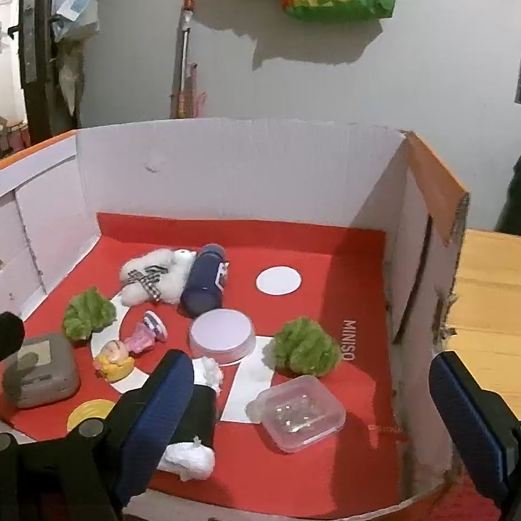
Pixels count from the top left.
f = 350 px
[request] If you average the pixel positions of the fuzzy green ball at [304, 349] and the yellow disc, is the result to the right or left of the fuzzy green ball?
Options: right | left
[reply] left
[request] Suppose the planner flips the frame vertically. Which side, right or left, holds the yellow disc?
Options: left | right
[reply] left
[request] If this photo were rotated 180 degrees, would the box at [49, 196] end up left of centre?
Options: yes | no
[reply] no
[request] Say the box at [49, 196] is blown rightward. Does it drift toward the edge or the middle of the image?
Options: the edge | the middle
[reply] the middle
